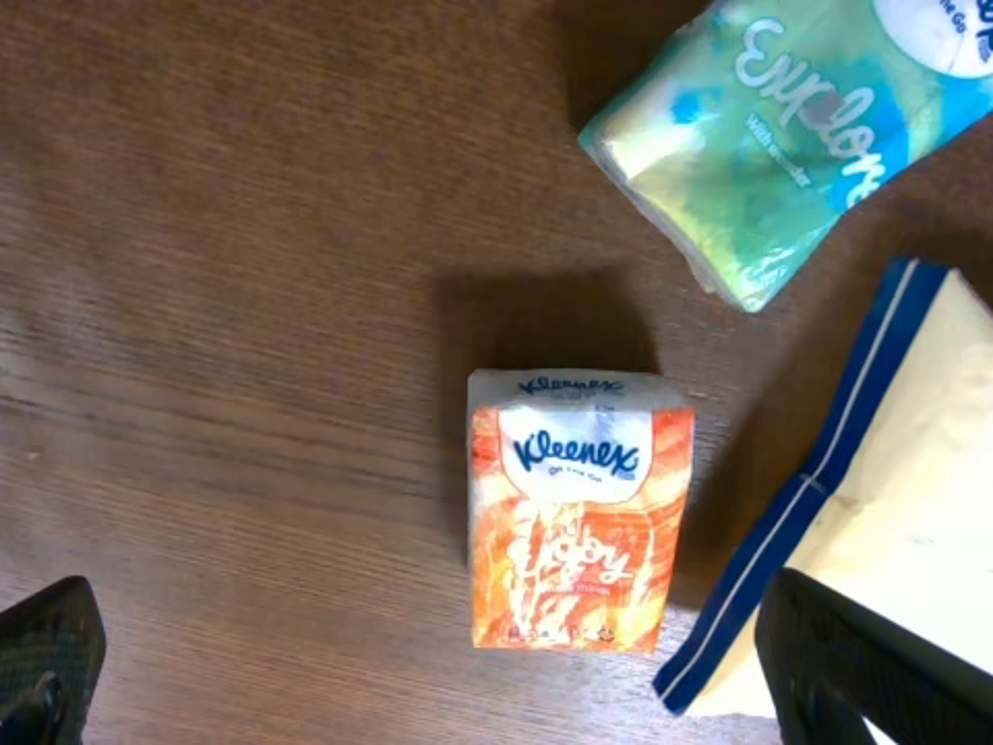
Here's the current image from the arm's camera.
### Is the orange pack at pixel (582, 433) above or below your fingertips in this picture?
Above

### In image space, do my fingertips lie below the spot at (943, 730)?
No

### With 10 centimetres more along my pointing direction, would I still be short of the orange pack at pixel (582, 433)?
No

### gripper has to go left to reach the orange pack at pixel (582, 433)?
No

